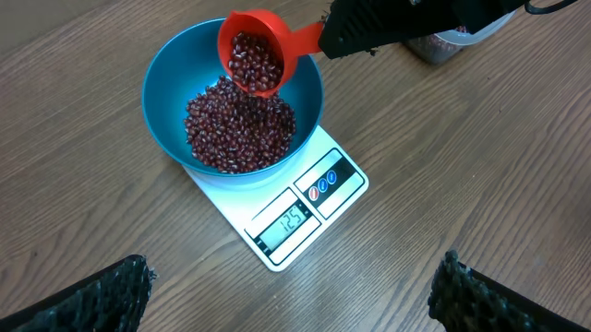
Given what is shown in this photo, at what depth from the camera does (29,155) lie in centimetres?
34.5

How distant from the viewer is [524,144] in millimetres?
403

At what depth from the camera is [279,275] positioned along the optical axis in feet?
1.068

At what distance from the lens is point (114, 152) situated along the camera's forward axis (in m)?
0.354

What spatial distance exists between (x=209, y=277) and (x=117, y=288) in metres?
0.258

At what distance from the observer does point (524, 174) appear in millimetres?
389

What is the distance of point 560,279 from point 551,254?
29mm

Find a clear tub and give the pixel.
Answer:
(453, 37)

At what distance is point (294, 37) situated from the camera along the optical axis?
0.202 meters

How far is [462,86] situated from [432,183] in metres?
0.159

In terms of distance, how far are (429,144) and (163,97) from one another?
32.3 centimetres

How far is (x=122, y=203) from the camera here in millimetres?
336

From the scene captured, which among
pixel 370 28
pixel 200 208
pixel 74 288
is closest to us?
pixel 74 288

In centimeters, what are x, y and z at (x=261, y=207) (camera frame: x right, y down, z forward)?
(-3.8, 4.4, 32.5)

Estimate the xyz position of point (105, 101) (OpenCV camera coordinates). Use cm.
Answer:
(-24.1, -8.2, 37.4)

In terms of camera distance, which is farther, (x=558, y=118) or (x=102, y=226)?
(x=558, y=118)

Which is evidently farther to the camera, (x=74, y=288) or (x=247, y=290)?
(x=247, y=290)

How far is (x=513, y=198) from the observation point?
1.237ft

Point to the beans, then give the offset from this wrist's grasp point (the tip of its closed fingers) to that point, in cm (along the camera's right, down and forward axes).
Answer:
(235, 138), offset (-6.3, -6.3, 21.3)
